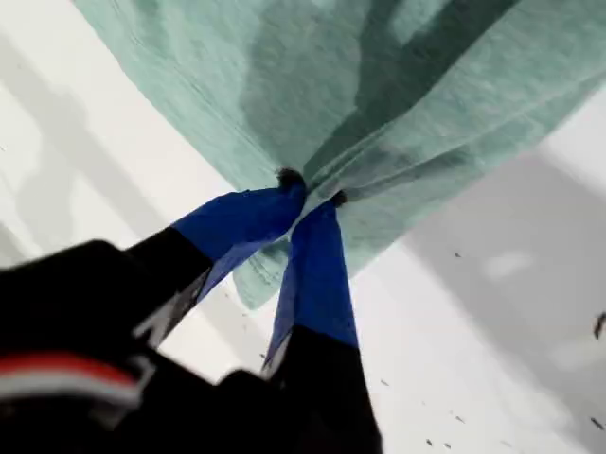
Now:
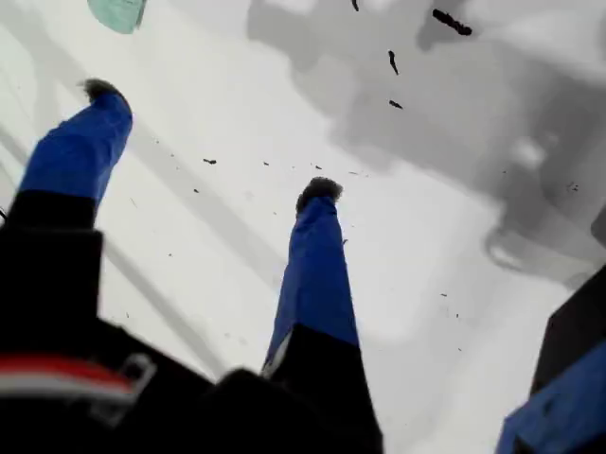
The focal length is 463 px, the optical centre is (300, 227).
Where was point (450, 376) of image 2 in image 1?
out of view
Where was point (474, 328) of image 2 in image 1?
out of view
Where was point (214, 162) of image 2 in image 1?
hidden
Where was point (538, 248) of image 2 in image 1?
out of view
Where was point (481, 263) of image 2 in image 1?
out of view
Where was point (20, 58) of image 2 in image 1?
[34, 152]
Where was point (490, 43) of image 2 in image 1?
out of view
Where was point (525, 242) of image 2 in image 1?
out of view
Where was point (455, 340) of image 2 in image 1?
out of view
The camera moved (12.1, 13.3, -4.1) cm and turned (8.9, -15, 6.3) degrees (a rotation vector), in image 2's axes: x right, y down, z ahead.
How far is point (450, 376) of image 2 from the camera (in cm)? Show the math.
In image 1: out of view, so can't triangulate
Estimated depth ≈ 23.4 cm
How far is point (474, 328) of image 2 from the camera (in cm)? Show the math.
In image 1: out of view, so can't triangulate
Estimated depth ≈ 21.0 cm
